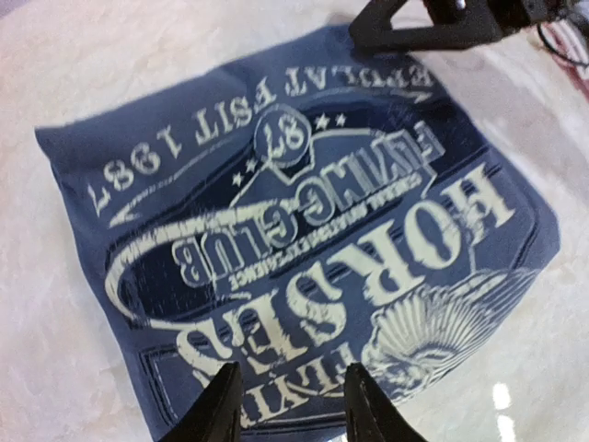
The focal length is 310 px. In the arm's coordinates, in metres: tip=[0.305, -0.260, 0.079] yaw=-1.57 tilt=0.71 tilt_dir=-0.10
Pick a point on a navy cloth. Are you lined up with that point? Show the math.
Navy cloth: at (297, 214)
Going straight down, the gripper lands at: (283, 352)
Gap right in the picture: about 0.007 m
Gap up in the picture: about 0.072 m
Picture right, in the arm's axes = (cos(yaw), sin(yaw)) = (cos(-1.57), sin(-1.57)) = (0.001, -1.000)
Picture up, in the arm's axes = (-sin(yaw), cos(yaw)) = (1.000, 0.001)
Move = gap right * picture right + gap up * picture up = 0.007 * (0.001, -1.000) + 0.072 * (1.000, 0.001) = (0.072, -0.007) m
Goal = tip + move = (0.305, -0.260) + (0.072, -0.007) = (0.377, -0.267) m
Length of the move = sqrt(0.072^2 + (-0.007)^2) = 0.072 m
Lined up (within 0.02 m)? 0.072 >= 0.02, so no
